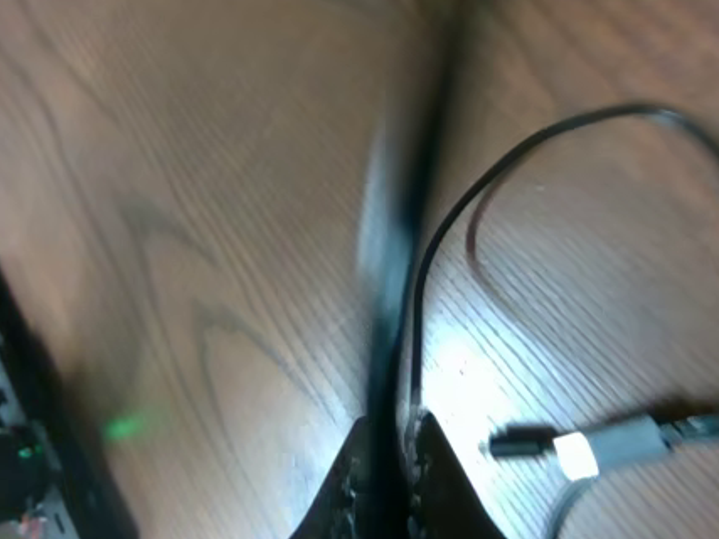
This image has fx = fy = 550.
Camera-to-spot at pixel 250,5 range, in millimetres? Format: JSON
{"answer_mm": 316}

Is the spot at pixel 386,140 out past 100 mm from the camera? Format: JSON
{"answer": true}

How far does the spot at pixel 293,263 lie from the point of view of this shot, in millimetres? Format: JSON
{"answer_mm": 298}

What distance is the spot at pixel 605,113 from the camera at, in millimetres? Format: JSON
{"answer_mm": 207}

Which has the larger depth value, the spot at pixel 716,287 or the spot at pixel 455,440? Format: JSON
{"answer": "spot at pixel 455,440"}

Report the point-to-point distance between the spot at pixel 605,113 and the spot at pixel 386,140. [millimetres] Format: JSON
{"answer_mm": 100}

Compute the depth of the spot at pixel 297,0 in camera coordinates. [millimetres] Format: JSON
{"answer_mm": 295}

